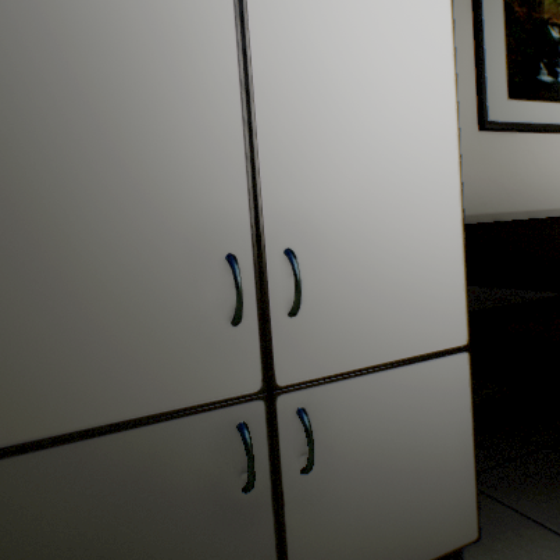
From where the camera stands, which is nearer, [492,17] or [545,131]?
[492,17]

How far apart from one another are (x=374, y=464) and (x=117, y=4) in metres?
1.14

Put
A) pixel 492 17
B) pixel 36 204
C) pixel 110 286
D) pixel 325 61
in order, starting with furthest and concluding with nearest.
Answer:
pixel 492 17 → pixel 325 61 → pixel 110 286 → pixel 36 204

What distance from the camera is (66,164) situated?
29.7 inches

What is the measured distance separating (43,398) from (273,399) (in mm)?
458

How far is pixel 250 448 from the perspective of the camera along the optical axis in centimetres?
92

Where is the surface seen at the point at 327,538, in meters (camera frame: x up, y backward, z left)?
(-0.59, -1.06, -0.10)

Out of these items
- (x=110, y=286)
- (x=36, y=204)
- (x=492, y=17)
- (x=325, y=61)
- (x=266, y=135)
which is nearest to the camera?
(x=36, y=204)

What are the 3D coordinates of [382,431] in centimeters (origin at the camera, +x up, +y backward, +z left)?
(-37, -112, -24)

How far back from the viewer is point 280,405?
0.99 m

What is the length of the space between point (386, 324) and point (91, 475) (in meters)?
0.73

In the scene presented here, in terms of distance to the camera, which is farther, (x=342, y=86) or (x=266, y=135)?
(x=342, y=86)

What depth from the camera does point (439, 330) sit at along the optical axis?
120 cm

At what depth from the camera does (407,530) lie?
46.3 inches

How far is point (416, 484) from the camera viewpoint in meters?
1.18

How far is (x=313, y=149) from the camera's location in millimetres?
993

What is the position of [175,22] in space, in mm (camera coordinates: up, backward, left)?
(501, -832, 205)

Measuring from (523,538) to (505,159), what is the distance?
1645 millimetres

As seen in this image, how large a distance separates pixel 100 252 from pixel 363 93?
70 centimetres

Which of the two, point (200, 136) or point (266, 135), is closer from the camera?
point (200, 136)

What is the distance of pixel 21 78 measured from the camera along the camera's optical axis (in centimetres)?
71

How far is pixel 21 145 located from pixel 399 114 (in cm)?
84

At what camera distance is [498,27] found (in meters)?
2.20
